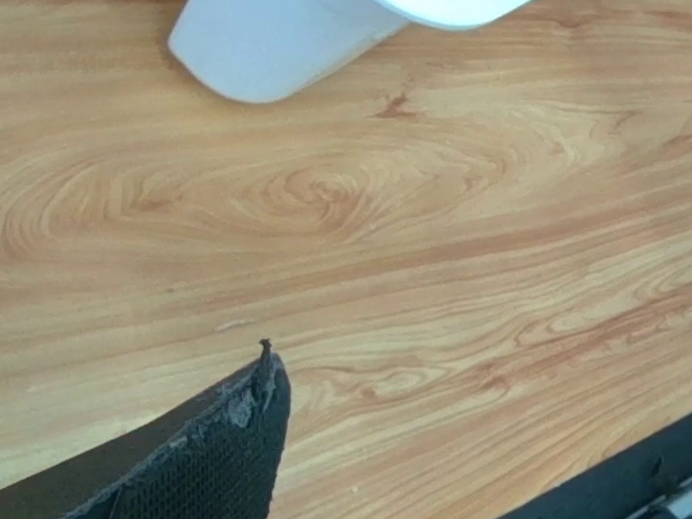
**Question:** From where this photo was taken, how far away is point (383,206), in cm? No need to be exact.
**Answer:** 42 cm

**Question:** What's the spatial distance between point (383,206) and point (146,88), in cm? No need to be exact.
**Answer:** 11 cm

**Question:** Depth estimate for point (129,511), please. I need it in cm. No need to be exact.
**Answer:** 10 cm

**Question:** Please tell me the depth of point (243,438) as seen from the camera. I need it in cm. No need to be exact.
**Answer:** 13 cm

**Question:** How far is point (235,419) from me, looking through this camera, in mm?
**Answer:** 129 mm

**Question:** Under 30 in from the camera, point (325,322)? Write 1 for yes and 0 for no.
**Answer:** 1

